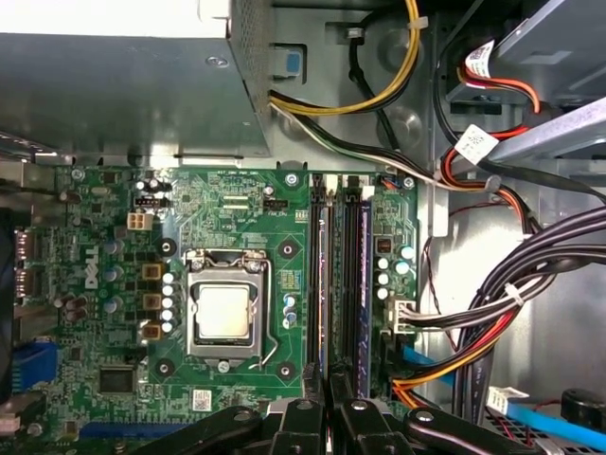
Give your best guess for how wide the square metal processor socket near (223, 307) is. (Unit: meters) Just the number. 0.031
